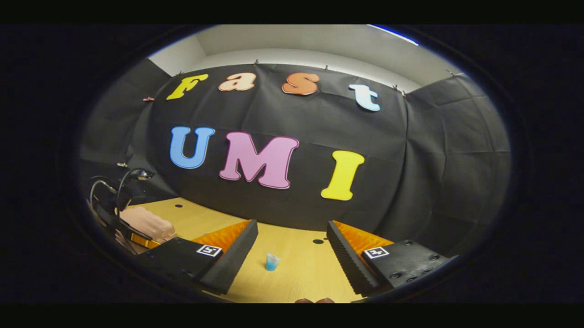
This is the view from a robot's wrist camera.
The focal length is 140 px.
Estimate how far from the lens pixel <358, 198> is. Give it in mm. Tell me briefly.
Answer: I'd say 669 mm.
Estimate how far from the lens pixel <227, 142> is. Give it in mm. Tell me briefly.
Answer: I'd say 640 mm.
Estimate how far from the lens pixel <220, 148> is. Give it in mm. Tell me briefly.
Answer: I'd say 646 mm.
